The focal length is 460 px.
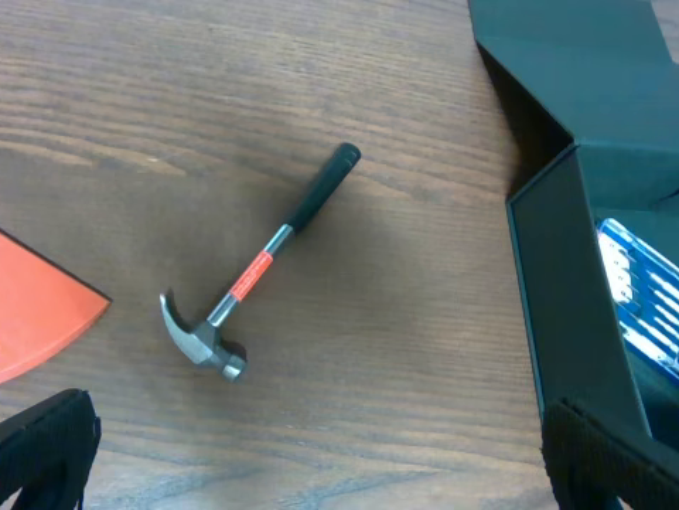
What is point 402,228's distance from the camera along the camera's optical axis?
1.077 feet

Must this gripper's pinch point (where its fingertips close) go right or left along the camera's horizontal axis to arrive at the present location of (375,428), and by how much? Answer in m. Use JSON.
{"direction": "right", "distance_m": 0.026}

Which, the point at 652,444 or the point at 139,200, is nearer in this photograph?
the point at 652,444

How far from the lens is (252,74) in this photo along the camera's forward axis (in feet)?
1.156

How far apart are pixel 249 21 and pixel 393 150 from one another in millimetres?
160

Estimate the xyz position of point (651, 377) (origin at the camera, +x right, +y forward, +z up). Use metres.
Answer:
(0.214, 0.320, -0.084)

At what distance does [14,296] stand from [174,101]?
170 millimetres

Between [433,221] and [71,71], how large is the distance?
0.284m

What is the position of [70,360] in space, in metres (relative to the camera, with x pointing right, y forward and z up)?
(-0.155, 0.256, -0.061)

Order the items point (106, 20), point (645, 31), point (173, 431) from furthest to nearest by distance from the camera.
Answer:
point (645, 31), point (106, 20), point (173, 431)

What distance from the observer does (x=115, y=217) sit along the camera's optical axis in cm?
29.2

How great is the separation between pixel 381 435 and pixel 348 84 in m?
0.261

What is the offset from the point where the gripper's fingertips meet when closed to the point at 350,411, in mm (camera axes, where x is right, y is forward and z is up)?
(11, 181, -60)

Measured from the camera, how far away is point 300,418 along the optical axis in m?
0.269

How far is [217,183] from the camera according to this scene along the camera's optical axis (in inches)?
12.34

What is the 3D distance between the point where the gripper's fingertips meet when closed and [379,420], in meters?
0.196

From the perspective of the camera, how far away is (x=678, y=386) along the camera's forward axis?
32.1cm

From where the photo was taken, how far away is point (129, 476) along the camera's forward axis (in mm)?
242

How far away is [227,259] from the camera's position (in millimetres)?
296

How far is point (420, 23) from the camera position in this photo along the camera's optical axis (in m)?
0.406

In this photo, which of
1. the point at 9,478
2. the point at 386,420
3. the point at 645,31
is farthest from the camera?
the point at 645,31

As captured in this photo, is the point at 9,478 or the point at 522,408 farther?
the point at 522,408

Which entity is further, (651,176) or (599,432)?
(651,176)

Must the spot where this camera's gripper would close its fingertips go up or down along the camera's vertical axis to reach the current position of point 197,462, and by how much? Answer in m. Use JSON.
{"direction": "down", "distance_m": 0.081}

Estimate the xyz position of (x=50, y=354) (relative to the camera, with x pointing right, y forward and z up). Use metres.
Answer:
(-0.163, 0.251, -0.056)

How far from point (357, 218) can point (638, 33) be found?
363mm

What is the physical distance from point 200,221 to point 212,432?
0.132 metres
